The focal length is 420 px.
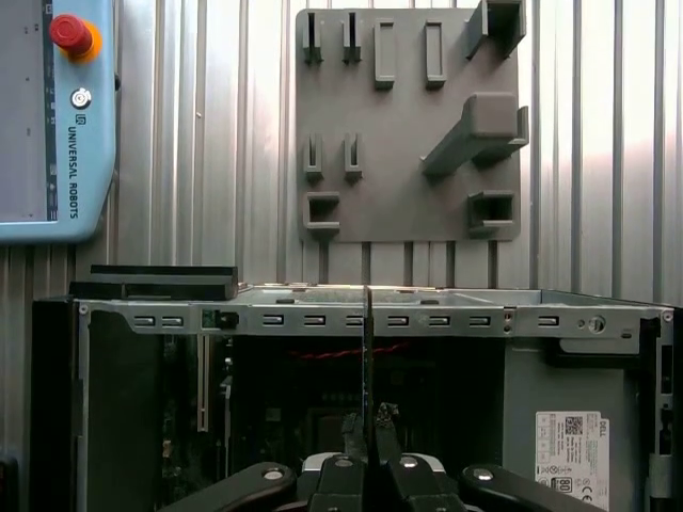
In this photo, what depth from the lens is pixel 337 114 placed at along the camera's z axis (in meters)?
0.389

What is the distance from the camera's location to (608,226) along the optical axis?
396 mm

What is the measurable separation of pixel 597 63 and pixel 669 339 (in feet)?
0.962

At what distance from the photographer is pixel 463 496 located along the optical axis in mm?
106

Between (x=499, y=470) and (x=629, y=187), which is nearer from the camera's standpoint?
(x=499, y=470)

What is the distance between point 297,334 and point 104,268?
0.437 ft

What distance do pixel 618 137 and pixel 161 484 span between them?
1.739 ft

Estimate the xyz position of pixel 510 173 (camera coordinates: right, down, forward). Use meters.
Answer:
(0.158, -0.082, 0.391)

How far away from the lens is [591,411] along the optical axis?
0.785 ft

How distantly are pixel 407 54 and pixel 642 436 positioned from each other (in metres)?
0.346

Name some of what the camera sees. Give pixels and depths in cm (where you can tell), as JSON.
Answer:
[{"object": "ram", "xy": [368, 353]}, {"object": "red button", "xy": [69, 32], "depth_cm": 34.1}, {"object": "tabletop", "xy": [215, 128], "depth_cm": 39.5}, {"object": "plate", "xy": [406, 140], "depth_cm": 38.9}, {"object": "pendant", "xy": [43, 128], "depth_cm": 36.5}]

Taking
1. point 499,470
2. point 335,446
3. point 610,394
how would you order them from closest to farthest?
point 499,470, point 610,394, point 335,446

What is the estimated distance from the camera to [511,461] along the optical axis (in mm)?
239

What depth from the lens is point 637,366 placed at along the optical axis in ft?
0.761

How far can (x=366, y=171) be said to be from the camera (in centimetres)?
38.9

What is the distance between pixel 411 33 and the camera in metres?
0.389

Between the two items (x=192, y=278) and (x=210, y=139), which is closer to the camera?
(x=192, y=278)

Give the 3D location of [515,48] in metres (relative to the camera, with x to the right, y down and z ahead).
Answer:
(0.164, -0.199, 0.390)
